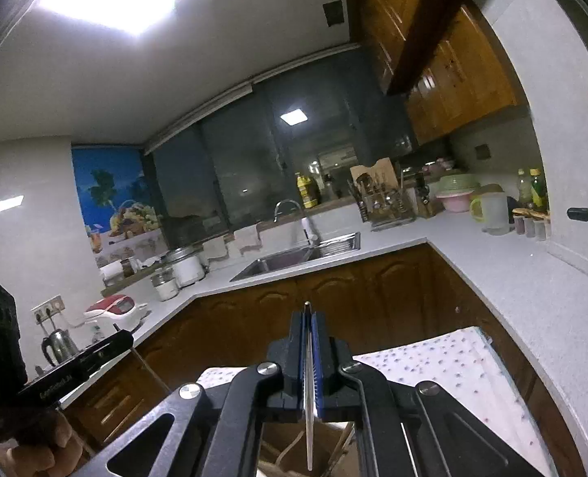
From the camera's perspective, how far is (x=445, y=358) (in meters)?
0.41

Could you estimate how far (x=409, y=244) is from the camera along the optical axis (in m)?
1.13

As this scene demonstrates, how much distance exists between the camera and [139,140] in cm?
204.4

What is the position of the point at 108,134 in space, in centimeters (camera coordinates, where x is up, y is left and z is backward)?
(94.2, 163.9, -162.5)

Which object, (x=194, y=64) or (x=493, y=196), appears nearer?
(x=493, y=196)

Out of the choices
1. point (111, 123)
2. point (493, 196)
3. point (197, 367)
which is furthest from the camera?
point (111, 123)

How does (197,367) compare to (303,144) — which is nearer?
(197,367)

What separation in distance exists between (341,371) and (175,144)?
257.7 cm

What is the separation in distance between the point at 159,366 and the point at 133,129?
1.99m

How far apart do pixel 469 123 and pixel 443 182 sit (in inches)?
25.86

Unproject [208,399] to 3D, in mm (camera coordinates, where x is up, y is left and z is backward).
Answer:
(-50, 28, -64)

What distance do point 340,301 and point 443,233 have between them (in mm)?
637

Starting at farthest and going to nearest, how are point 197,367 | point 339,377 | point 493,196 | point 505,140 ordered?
point 197,367
point 505,140
point 493,196
point 339,377

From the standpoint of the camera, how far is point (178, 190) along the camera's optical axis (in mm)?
2231

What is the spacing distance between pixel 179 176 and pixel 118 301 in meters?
1.47

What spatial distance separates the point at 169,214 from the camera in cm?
230.3

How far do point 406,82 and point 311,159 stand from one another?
36.16 inches

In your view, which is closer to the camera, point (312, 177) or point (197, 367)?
point (197, 367)

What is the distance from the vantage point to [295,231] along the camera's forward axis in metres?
1.83

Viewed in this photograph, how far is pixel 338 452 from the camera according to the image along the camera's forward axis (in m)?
0.22

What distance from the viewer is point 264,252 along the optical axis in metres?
1.93

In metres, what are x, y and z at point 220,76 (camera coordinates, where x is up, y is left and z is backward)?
(1.290, 0.593, -1.631)

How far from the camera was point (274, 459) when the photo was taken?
0.24 metres
